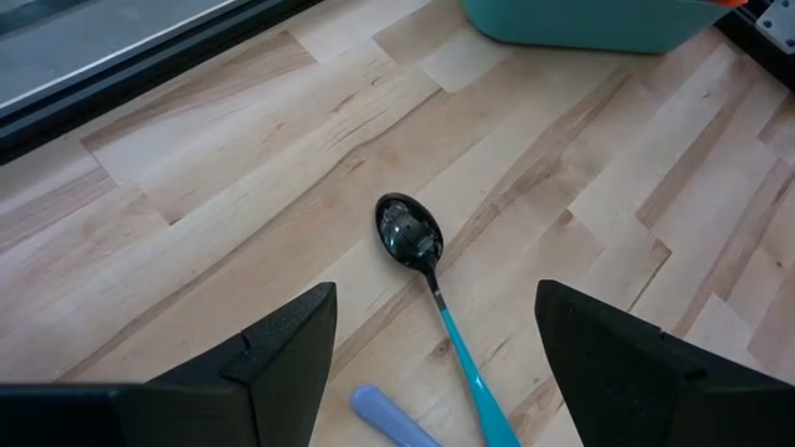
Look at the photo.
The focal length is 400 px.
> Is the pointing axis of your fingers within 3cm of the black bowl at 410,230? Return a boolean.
False
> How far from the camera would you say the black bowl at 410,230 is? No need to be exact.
Approximately 28cm
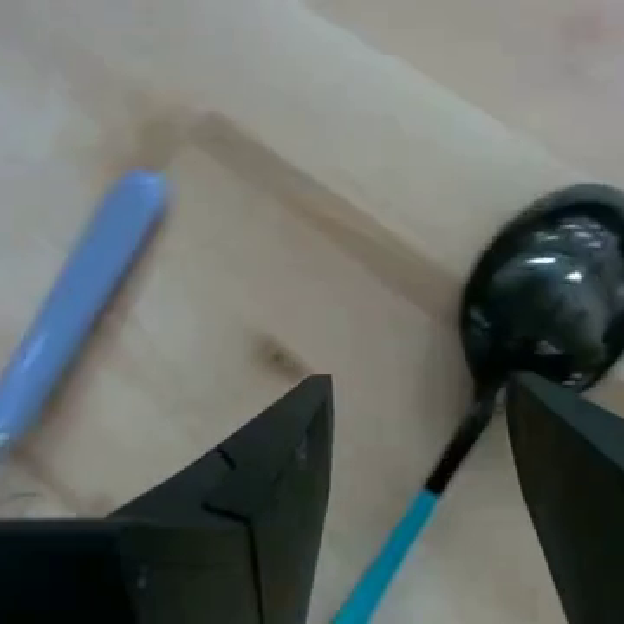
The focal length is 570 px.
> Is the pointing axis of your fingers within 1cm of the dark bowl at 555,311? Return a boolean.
False
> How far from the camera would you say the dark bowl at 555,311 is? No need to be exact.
Approximately 14cm
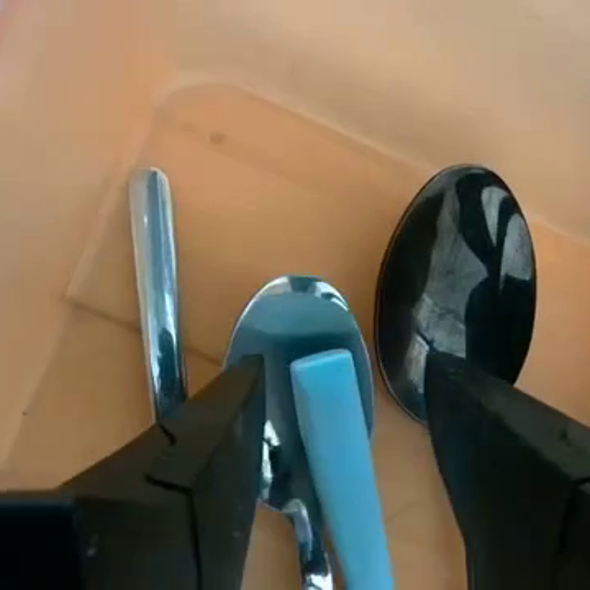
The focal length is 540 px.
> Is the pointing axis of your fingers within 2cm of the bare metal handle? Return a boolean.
False
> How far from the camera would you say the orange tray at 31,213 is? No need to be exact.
Approximately 13cm
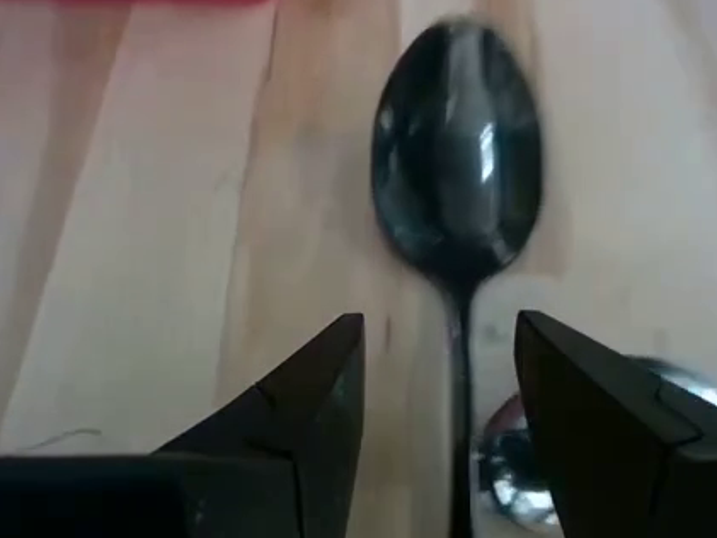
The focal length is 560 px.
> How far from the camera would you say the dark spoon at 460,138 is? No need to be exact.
Approximately 13cm
